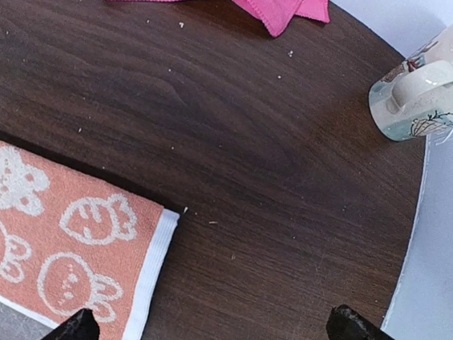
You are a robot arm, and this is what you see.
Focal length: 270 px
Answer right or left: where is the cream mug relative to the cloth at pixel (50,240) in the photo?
right
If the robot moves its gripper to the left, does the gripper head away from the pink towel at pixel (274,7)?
yes
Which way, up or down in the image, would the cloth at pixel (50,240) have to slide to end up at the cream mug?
up
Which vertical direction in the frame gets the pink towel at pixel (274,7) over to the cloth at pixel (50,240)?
down
